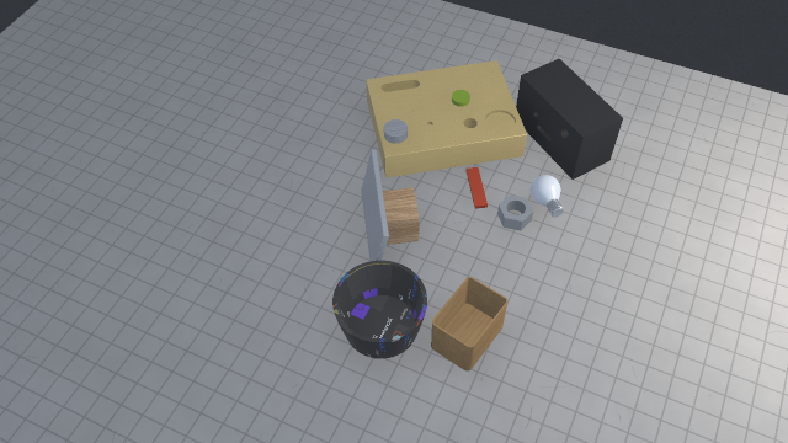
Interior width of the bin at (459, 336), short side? 5 cm
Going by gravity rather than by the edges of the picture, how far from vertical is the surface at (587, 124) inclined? 90°
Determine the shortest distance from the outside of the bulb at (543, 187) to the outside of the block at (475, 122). 6 cm
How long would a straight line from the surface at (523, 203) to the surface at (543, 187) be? 3 cm
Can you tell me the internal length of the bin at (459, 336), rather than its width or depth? 7 cm
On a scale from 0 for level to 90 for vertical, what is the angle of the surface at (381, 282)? 80°
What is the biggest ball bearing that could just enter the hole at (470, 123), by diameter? 2 cm
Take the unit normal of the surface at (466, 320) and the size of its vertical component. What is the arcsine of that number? 90°
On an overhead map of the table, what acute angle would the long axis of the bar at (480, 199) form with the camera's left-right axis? 83°
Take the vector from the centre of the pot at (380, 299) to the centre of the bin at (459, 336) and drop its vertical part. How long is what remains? 10 cm
